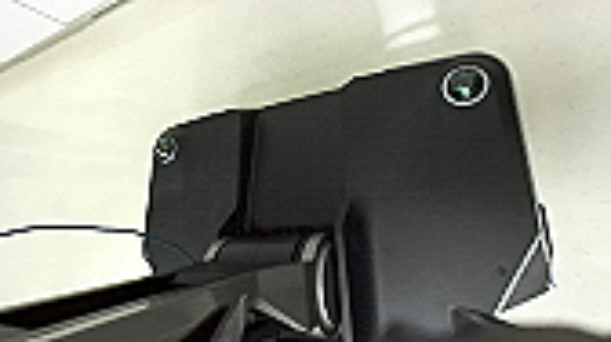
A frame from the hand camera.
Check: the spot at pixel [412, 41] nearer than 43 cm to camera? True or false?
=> False
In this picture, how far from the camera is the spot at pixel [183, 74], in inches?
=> ~41.9 in
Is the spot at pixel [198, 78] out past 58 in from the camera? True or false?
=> False
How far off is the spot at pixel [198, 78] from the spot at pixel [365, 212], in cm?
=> ~79.8 cm
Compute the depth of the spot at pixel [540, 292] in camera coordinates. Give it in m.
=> ~0.386 m
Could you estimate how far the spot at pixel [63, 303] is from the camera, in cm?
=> ~25.4 cm
